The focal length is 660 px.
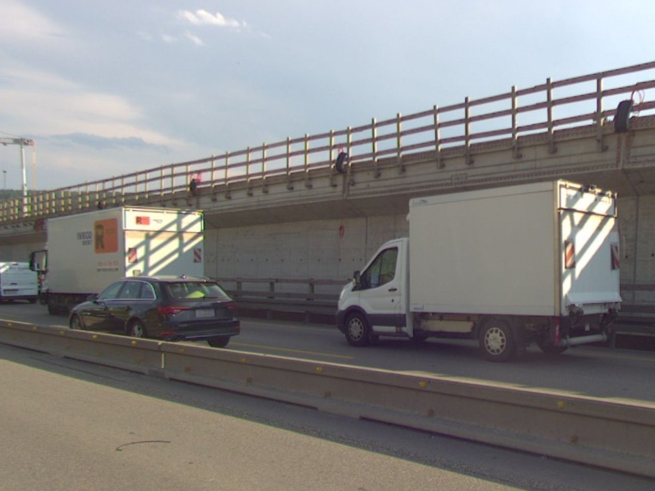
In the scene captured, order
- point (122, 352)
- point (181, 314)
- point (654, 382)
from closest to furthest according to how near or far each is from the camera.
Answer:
point (654, 382) → point (122, 352) → point (181, 314)

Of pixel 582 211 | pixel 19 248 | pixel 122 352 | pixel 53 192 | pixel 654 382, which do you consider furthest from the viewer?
pixel 19 248

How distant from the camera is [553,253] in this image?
32.1 feet

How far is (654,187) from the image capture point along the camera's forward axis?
14.8m

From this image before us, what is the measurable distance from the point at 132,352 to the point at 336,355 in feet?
11.3

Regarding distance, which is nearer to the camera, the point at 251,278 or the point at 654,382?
the point at 654,382

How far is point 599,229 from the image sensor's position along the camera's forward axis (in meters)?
9.97

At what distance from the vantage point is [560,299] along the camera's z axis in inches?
380

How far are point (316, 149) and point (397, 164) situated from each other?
4095 millimetres

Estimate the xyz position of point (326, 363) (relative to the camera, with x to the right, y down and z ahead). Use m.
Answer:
(0.01, 1.88, 10.83)

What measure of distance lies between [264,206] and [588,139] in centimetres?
1384

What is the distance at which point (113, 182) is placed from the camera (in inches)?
1453

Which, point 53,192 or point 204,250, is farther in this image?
point 53,192

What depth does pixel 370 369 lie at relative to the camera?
1011cm

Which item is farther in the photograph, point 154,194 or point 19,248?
point 19,248

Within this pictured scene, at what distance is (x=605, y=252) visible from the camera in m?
10.1

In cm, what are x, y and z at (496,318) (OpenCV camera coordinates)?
(280, 118, 1067)

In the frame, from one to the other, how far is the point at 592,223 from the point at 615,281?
1153 mm

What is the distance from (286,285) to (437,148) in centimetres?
991

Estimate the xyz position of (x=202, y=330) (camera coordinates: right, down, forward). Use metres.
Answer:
(-2.13, 1.45, 12.01)

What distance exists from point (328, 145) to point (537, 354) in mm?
14110

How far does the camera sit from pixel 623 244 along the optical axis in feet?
34.6

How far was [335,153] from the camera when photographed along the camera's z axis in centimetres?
2261
